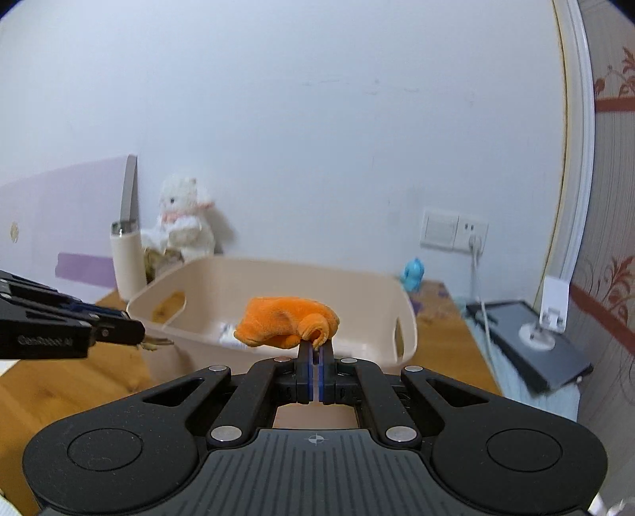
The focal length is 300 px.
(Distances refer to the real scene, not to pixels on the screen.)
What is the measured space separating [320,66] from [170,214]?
485 millimetres

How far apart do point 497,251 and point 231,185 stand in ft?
2.267

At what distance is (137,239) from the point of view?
1.561ft

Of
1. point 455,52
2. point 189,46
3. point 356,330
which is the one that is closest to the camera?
point 356,330

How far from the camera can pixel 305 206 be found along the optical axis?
2.246 ft

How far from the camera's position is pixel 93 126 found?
64.7 cm

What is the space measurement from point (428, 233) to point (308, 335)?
2.010ft

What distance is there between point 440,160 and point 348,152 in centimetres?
21.4

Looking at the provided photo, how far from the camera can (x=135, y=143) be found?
663 millimetres

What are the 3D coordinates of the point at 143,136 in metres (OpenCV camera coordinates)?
(-0.479, -0.391, 0.652)

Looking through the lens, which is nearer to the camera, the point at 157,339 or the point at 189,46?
the point at 157,339

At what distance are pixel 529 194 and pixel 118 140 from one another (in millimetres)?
1146

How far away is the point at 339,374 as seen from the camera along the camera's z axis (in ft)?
0.334

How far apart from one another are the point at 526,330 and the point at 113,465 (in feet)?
2.372

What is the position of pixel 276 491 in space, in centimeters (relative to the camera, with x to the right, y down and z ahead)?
(-0.7, 3.6, 4.1)

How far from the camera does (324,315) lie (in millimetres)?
142

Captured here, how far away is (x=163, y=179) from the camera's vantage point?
0.695m

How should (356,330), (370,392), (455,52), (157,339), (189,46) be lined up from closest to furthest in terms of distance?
(370,392)
(157,339)
(356,330)
(455,52)
(189,46)

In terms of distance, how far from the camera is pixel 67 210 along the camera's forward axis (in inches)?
26.85

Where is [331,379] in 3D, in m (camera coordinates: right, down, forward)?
(0.005, 0.035, 0.097)

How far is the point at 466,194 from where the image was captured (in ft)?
2.033

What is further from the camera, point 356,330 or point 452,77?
point 452,77

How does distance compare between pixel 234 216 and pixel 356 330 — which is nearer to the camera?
pixel 356 330
